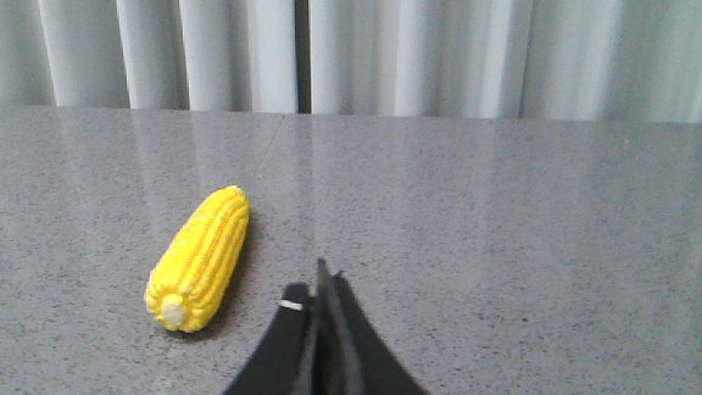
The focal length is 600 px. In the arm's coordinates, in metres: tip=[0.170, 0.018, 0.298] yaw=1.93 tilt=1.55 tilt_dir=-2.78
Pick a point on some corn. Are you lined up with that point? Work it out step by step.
Corn: pixel (188, 281)
Where the gripper would land if it went straight down: below the image
Error right in the image ≈ -0.091 m
Error up in the image ≈ 0.234 m
Image right, in the arm's axes = (cos(yaw), sin(yaw)) = (cos(1.93), sin(1.93)) = (-0.352, 0.936)
Image up, in the arm's axes = (-sin(yaw), cos(yaw)) = (-0.936, -0.352)
Move = error right × image right + error up × image up = -0.091 × (-0.352, 0.936) + 0.234 × (-0.936, -0.352) = (-0.187, -0.168) m
New position = tip + move = (0.170, 0.018) + (-0.187, -0.168) = (-0.017, -0.150) m
Distance to move = √((-0.187)² + (-0.168)²) = 0.251 m
Lined up (within 0.02 m)? 0.251 ≥ 0.02, so no
